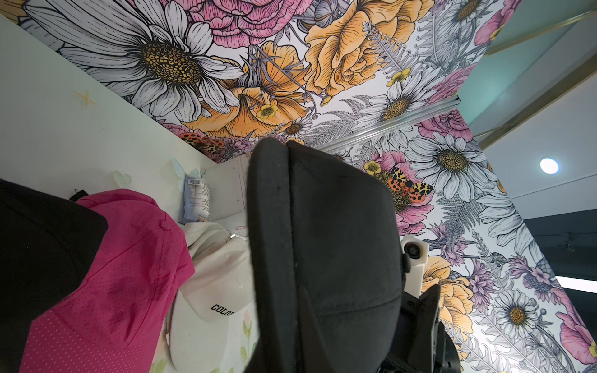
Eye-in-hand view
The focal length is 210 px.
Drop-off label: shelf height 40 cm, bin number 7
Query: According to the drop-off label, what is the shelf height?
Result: The shelf height is 40 cm.
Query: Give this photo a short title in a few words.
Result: Caps beside a blossoming wall
Query: Verify: the point at (430,267) has smaller depth from the camera than the point at (197,272). (yes/no)
Result: no
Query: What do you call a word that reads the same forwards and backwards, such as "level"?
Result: A word that reads the same in both directions is called a palindrome.
Query: Given the point at (475,204) and the point at (217,275), return the one closer to the camera. Tell me briefly.
Result: The point at (217,275) is in front.
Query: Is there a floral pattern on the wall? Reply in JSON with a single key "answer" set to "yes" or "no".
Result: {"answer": "yes"}
Query: what is distance of the cream-white cap at (220,290) to the camera
Tell me briefly.
Result: Its depth is about 397 mm.
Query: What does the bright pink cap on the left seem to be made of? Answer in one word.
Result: Fabric
Query: What distance separates the point at (455,86) from the camera? Tell me briefly.
Result: 777 mm from the camera.
